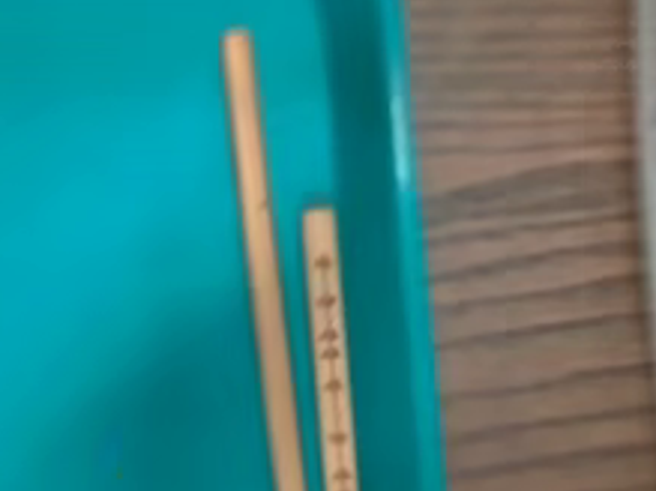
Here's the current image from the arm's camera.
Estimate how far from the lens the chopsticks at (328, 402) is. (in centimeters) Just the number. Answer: 21.4
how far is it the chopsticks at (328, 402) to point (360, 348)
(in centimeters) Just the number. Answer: 1.4
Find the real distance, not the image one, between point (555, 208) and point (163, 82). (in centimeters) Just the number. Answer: 9.5
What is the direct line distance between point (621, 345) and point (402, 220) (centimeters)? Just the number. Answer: 6.3
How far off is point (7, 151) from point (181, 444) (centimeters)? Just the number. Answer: 7.6
